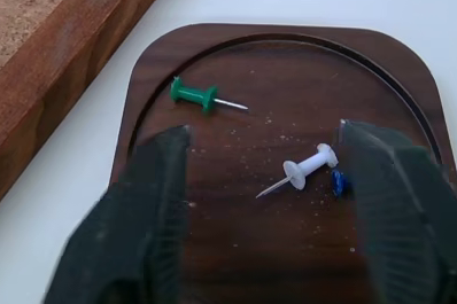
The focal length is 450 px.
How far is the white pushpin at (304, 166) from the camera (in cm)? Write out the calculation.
True size ≈ 2.2 cm
Edge pixels: (265, 194), (331, 149)
Size in the image = √((331 - 265)² + (194 - 149)²) = 80 px
Depth = focal length × true size / size in the image = 450 × 2.2 / 80 = 12.4 cm
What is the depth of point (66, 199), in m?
0.122
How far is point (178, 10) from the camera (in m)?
0.157
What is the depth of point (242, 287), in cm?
10.4
